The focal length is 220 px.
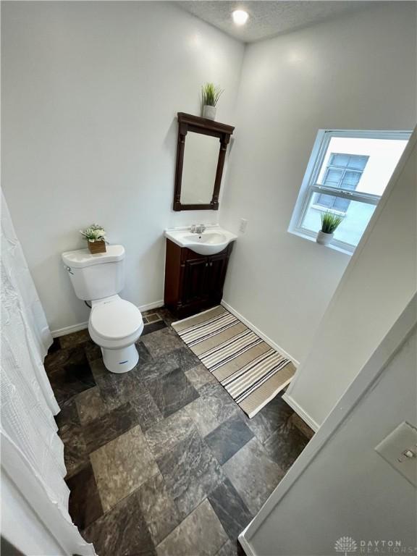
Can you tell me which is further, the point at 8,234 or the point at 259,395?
the point at 259,395

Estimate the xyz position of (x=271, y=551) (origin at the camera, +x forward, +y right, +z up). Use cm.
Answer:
(88, 25, -110)

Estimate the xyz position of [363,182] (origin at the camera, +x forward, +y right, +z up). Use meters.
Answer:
(1.46, 1.03, 0.64)

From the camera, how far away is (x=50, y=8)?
1155 mm

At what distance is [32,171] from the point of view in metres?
1.39

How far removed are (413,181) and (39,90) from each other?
1989 mm

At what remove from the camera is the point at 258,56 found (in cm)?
176

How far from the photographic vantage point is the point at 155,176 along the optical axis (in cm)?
185

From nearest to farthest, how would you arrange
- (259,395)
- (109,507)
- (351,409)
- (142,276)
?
1. (351,409)
2. (109,507)
3. (259,395)
4. (142,276)

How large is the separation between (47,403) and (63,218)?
3.99ft

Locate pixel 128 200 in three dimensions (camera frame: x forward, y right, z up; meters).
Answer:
(1.80, -0.66, 0.64)

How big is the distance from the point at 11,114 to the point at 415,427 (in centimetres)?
213

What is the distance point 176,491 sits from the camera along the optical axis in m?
1.15

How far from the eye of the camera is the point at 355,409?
57cm

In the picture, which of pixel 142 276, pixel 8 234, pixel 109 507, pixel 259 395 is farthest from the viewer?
pixel 142 276

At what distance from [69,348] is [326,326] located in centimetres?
200

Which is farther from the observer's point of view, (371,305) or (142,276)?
(142,276)

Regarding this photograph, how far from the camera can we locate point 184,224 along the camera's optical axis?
7.30 ft

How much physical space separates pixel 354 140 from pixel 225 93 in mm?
1151

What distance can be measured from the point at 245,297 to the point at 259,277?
31 centimetres

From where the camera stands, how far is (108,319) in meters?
1.58

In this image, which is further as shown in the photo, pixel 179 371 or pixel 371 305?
pixel 179 371

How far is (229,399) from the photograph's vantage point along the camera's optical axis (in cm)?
164
